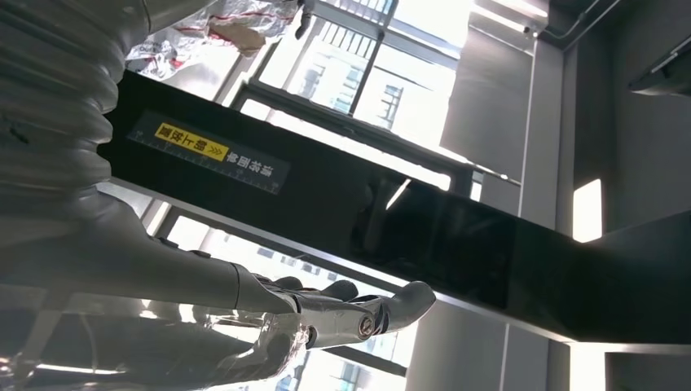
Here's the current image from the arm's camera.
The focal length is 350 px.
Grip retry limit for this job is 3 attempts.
Query: Which has the larger depth value, the point near (326, 196) or the spot at pixel (422, 85)? Answer in a sentence.
Result: The farther one is the spot at pixel (422, 85).
Query: Depth to the spot at pixel (604, 109), please. Tell me briefly.
Result: Roughly 3.40 metres.
Query: distance from camera to the spot at pixel (552, 134)? Tell me briefly.
Result: 3.51 metres from the camera.
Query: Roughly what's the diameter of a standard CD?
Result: About 12 cm.
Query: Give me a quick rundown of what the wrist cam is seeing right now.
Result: The view is tilted, with a grey robot hand and arm on the left and a long glossy black beam or panel crossing the frame. Behind it are bright windows with buildings outside, and the right side is dark wall. Some crumpled plastic wrapping is visible at the top left.
Query: The spot at pixel (516, 152) and the spot at pixel (450, 334): which is further from the camera? Tell me briefly.
Result: The spot at pixel (516, 152), by depth.
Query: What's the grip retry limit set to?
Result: It's set to 3 attempts.
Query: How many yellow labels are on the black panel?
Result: There is one yellow label on it.
